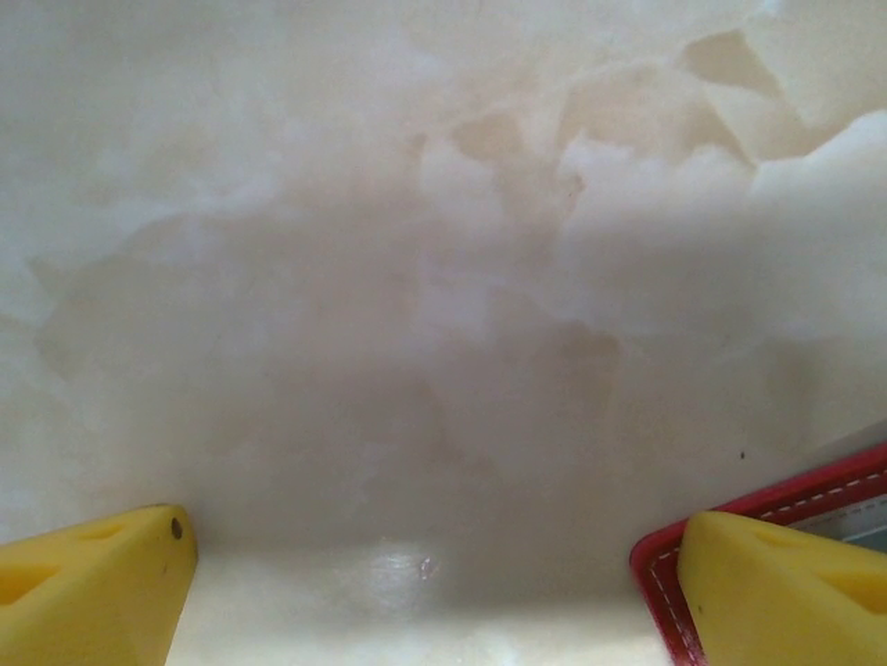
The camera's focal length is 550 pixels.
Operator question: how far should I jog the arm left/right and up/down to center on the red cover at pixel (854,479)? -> right 2.8 in, then up 0.4 in
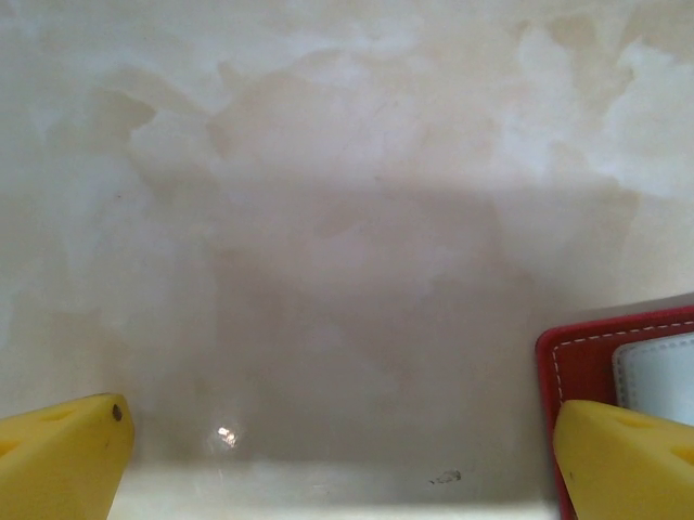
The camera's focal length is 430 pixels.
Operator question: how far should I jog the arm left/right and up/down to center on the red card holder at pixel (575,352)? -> right 2.0 in, then up 0.5 in
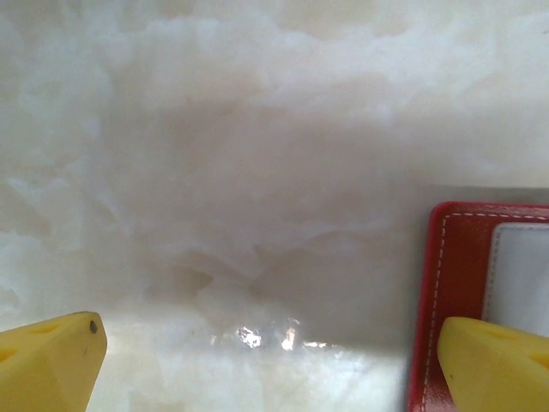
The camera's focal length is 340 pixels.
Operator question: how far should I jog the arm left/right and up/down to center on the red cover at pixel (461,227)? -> right 2.1 in, then up 1.0 in
